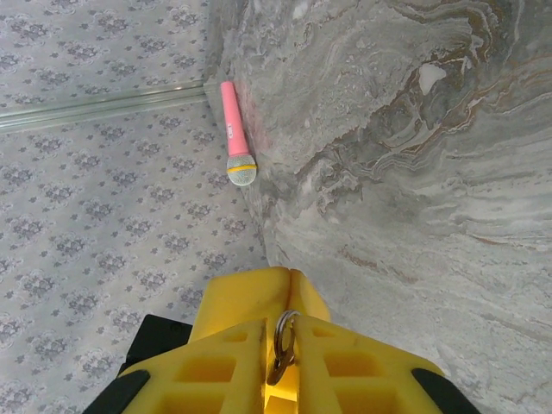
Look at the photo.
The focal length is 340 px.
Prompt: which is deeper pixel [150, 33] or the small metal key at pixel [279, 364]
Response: Pixel [150, 33]

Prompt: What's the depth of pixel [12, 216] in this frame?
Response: 26 inches

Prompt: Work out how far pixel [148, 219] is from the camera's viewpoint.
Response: 28 inches

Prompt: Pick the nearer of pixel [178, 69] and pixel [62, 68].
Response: Pixel [62, 68]

